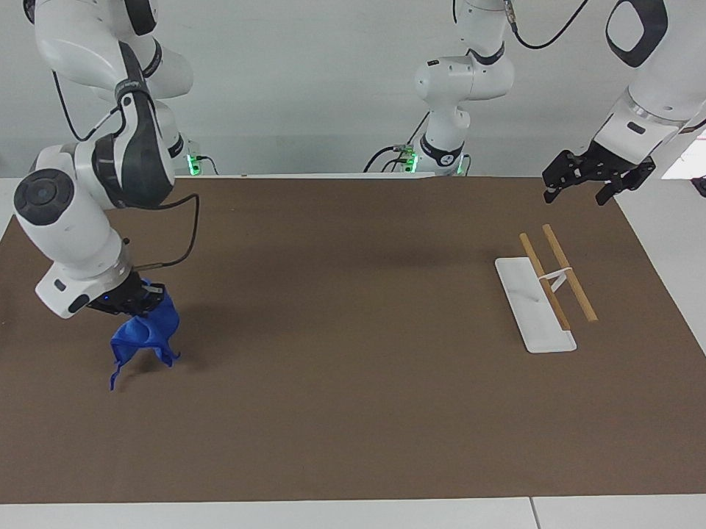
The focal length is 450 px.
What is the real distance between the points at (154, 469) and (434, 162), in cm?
106.3
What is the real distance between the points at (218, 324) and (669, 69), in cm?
84.2
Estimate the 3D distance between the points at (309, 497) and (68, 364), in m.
0.548
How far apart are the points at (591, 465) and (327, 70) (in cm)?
143.9
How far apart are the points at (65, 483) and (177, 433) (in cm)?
20.0
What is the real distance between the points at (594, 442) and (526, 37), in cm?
140.5
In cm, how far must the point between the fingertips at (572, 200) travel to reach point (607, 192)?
5.0
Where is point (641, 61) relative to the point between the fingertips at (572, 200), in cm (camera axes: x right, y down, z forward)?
-3.6, -14.4, -20.7
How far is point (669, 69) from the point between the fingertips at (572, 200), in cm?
26.9
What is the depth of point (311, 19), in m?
1.507
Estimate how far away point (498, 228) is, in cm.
114.6
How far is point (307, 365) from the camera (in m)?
0.927
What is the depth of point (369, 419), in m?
0.867
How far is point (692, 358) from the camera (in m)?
0.958
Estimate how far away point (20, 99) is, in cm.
169.1
